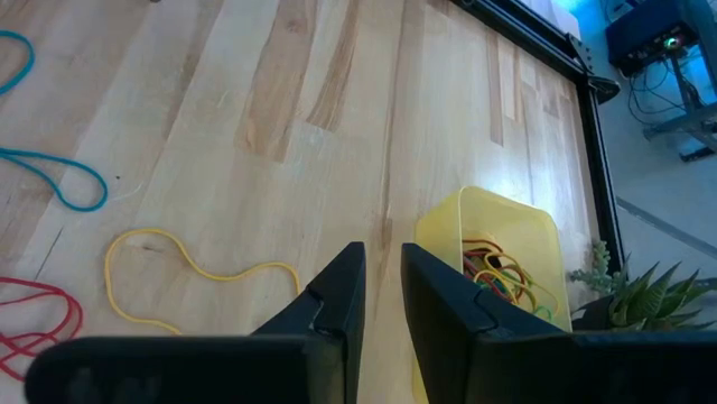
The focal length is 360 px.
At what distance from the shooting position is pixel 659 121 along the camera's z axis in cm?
294.5

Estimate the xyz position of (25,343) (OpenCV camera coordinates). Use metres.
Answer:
(-0.178, 0.078, 0.195)

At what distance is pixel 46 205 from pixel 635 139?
3437mm

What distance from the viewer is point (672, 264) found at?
2.387 metres

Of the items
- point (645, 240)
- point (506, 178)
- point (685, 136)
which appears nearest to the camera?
point (506, 178)

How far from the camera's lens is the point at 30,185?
0.217 metres

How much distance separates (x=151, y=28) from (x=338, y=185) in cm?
19.4

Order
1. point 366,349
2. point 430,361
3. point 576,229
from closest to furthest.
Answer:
point 430,361
point 366,349
point 576,229

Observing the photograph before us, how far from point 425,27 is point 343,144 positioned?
22.6cm

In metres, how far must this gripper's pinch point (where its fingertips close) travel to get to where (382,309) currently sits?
0.209

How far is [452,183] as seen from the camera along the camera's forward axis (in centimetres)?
39.3

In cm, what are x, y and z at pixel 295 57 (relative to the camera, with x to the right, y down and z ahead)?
(-5.8, -13.4, 34.4)

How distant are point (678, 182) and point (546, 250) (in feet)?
11.335

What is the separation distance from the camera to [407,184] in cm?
36.2

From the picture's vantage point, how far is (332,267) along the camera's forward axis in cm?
8.5

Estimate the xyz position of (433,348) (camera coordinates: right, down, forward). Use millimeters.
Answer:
(17, 33, 81)

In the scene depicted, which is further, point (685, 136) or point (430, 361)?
point (685, 136)

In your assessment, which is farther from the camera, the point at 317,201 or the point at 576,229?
the point at 576,229

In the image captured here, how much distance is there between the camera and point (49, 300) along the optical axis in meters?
0.205

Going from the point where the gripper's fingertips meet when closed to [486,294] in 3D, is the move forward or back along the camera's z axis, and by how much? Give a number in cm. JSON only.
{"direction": "back", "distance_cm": 3.5}

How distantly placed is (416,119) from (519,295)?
0.205 metres

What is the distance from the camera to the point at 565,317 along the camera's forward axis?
1.041 feet

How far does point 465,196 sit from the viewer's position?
313 millimetres

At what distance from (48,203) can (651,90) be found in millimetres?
4051

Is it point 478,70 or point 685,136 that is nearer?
point 478,70

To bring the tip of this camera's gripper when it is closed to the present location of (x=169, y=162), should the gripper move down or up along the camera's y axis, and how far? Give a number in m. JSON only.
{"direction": "up", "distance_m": 0.045}

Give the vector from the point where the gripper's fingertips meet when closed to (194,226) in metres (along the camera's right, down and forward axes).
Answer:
(-0.124, 0.000, 0.146)
